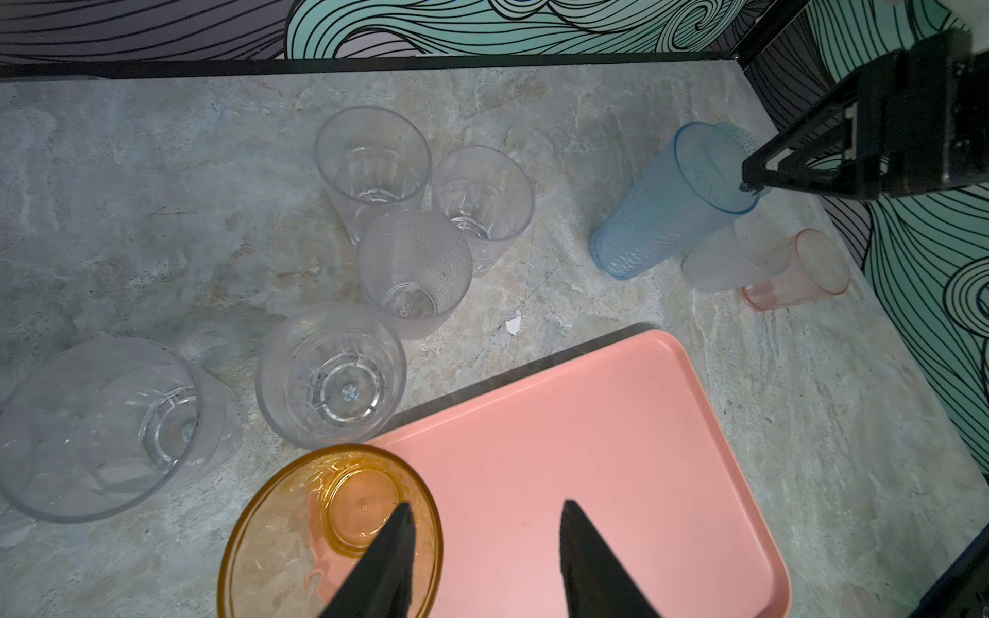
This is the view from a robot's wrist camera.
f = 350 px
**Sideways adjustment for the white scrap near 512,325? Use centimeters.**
2.4 cm to the right.

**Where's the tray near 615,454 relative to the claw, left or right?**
The answer is right.

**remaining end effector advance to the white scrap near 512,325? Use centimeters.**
24.1 cm from the fingertips.

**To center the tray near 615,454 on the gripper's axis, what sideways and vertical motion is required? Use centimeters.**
The gripper should go 12.1 cm to the right and 17.3 cm down.

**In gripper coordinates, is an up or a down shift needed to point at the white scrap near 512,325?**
Move down.

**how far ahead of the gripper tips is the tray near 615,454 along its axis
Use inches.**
Roughly 7.0 in.

